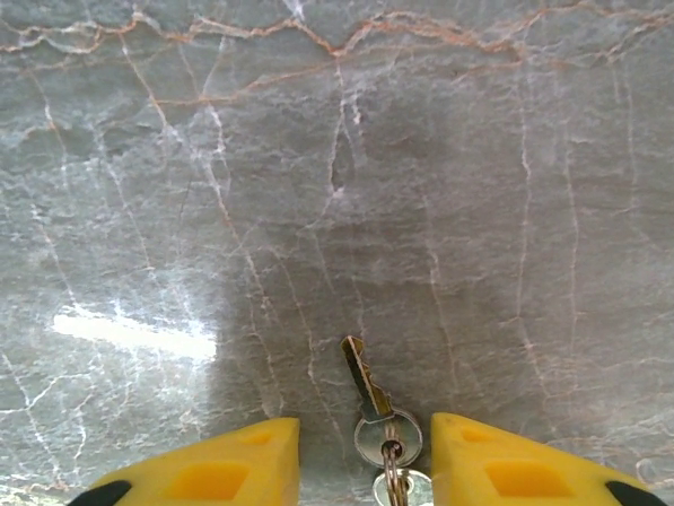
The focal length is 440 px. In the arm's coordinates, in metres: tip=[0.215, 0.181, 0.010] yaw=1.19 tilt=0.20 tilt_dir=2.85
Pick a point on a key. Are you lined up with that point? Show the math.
Key: pixel (366, 375)
Going straight down, the gripper lands at: (367, 433)
Offset right in the image ≈ 0.000 m
Offset up in the image ≈ 0.014 m
Image right, in the arm's axes = (cos(yaw), sin(yaw)) = (cos(1.19), sin(1.19)) = (0.372, 0.928)
Image up, in the arm's axes = (-sin(yaw), cos(yaw)) = (-0.928, 0.372)
Move = offset right * image right + offset up * image up = 0.000 * (0.372, 0.928) + 0.014 * (-0.928, 0.372) = (-0.013, 0.005) m
New position = tip + move = (0.215, 0.181) + (-0.013, 0.005) = (0.202, 0.186) m
Length of the move = sqrt((-0.013)^2 + 0.005^2) = 0.014 m
Lined up (within 0.02 m)? 0.014 < 0.02, so yes
